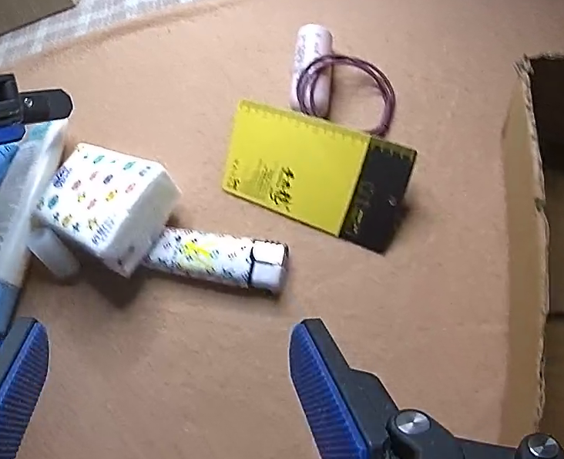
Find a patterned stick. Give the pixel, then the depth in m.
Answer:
(215, 259), 0.225 m

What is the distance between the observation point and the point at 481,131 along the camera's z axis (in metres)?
0.227

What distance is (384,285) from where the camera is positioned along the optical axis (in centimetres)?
21.3

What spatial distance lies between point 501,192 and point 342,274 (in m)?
0.088

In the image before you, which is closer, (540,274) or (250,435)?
(540,274)

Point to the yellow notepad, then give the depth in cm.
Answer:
(311, 170), 23.0 cm

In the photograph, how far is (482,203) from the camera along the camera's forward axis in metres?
0.215

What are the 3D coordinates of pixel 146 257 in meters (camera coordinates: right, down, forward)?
(-0.068, 0.014, 0.233)

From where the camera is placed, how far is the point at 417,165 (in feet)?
0.754

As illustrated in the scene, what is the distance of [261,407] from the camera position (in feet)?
0.672

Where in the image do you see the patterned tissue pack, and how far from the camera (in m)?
(111, 201), 0.220 m

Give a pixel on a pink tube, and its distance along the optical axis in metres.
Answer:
(307, 66), 0.240 metres

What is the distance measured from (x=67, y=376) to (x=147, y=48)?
0.729 ft

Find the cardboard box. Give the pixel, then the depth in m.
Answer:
(527, 209), 0.160 m

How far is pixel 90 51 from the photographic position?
0.321m

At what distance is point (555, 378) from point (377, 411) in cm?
13.6

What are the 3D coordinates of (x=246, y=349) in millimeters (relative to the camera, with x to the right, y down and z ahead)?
(-15, 55, 217)

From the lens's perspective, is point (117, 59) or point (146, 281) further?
point (117, 59)

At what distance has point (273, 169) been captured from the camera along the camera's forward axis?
238mm

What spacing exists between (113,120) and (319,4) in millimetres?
155

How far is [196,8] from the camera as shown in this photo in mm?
309

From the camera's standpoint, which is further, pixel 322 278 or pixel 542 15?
pixel 542 15
